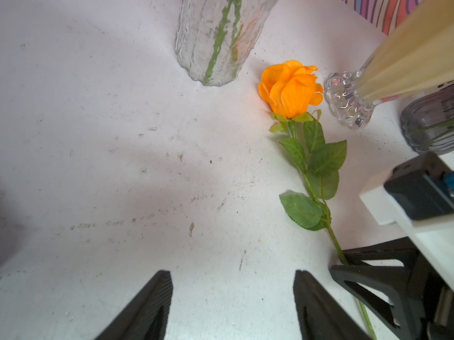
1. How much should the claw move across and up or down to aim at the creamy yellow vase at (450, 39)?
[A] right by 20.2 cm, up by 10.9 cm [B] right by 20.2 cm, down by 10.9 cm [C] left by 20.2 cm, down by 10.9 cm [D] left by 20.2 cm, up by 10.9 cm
[A] right by 20.2 cm, up by 10.9 cm
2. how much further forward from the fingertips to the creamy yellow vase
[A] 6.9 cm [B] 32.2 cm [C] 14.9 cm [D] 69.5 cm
[C] 14.9 cm
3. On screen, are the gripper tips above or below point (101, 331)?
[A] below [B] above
[B] above
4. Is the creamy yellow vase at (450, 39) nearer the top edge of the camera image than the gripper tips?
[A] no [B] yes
[B] yes
